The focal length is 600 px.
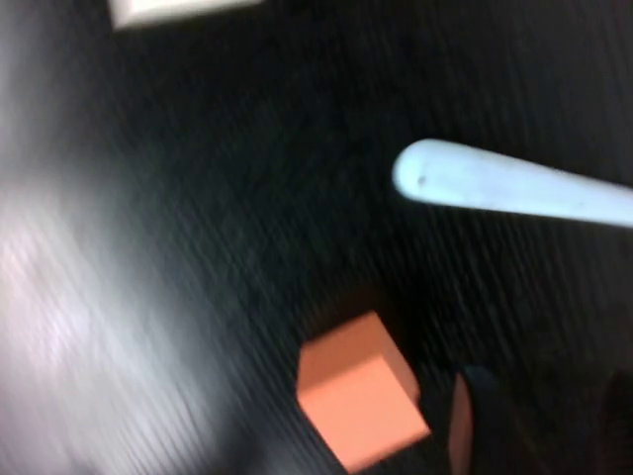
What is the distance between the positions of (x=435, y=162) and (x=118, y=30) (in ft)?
0.423

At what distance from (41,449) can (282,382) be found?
118 mm

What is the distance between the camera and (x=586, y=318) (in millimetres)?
263

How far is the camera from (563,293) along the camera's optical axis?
25.5 cm

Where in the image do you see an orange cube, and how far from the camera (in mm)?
(358, 392), 226 mm

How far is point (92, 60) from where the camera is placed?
0.739ft

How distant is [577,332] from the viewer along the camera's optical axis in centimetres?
26.5

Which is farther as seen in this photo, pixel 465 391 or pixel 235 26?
pixel 235 26

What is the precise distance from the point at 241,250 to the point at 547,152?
0.128 meters

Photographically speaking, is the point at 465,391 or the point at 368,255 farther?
the point at 368,255

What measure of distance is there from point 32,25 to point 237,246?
113 millimetres

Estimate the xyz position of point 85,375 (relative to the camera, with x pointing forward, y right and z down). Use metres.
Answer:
(0.268, -0.102, 0.056)

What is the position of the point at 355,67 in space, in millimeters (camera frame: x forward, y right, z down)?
(225, 15, -68)

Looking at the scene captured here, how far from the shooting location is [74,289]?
0.255 meters

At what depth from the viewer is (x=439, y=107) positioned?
230 mm

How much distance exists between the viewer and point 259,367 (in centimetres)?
26.7

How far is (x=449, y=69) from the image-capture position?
225mm
